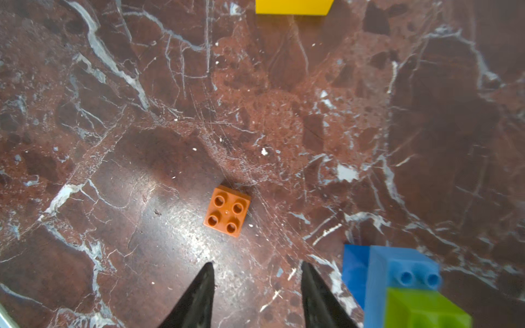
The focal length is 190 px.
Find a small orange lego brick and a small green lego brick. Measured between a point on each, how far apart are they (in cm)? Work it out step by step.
Small orange lego brick: at (228, 206), depth: about 15.5 cm
Small green lego brick: at (416, 308), depth: about 9.9 cm
Gap in the image plane: about 11.6 cm
Depth gap = 15.5 - 9.9 = 5.6 cm
Total distance = sqrt(gap in the image plane^2 + depth gap^2) = sqrt(11.6^2 + 5.6^2) = 12.9 cm
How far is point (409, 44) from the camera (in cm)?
16.6
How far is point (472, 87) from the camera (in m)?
0.166
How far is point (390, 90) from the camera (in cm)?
16.8
